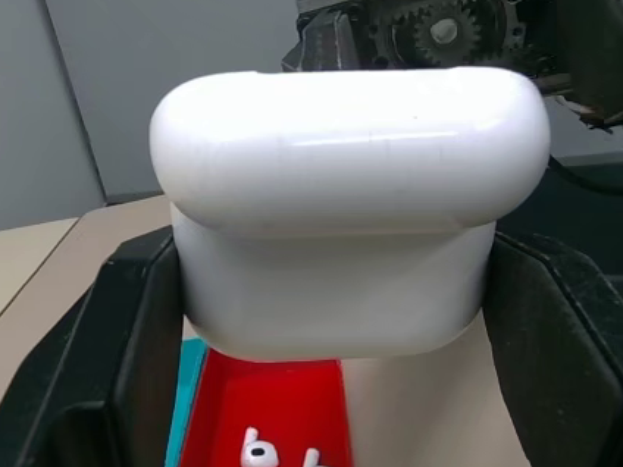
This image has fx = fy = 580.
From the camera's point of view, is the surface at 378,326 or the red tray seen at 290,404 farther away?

the red tray seen at 290,404

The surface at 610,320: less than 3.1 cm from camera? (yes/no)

no

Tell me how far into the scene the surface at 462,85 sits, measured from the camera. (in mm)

73 mm

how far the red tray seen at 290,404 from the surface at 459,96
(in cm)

25.7 cm

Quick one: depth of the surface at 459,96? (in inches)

2.8 in

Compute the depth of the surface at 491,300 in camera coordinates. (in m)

0.092 m

